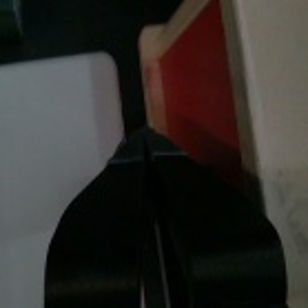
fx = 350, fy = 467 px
<question>pixel <71, 271> further from lens than pixel <198, 173>
True or false?</question>
<answer>false</answer>
<question>What's the depth to pixel <94, 87> (inches)? Digits only.</question>
<answer>8.5</answer>
<question>What's the z-distance of pixel <92, 224> from the camera (inches)? Digits only.</question>
<answer>3.2</answer>
<question>How far would I have to move to get from pixel <262, 224> to pixel <198, 173> in a straight line (inches)? Digits only.</question>
<answer>1.1</answer>
